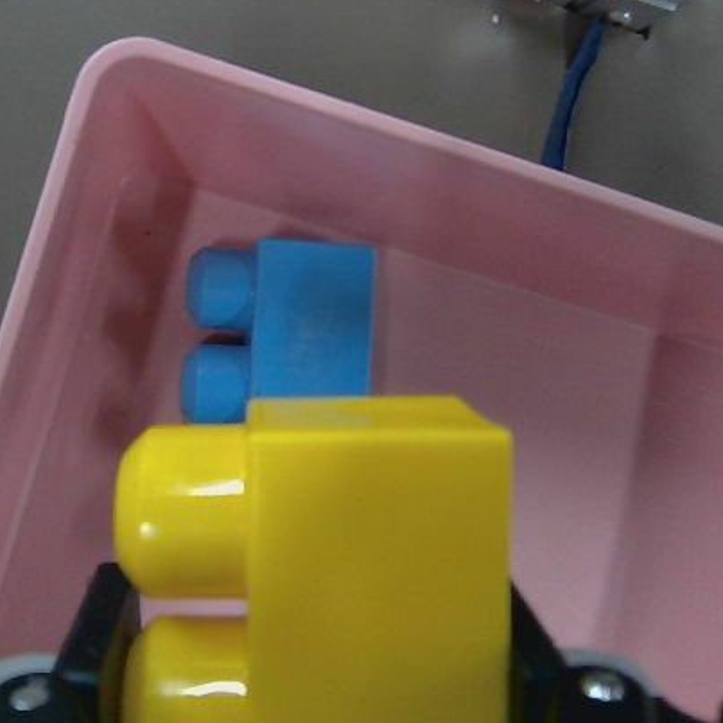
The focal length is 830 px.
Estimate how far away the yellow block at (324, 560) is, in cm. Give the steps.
Actual size ≈ 5.6 cm
Opposite edges: (121, 560), (506, 560)
Size in the image = 506 - 121 = 385 px
Distance from the camera = focal length × actual size / size in the image = 830 × 5.6 / 385 = 12.1 cm
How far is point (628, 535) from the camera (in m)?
0.30
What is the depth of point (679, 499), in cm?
30.8
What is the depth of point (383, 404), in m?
0.14
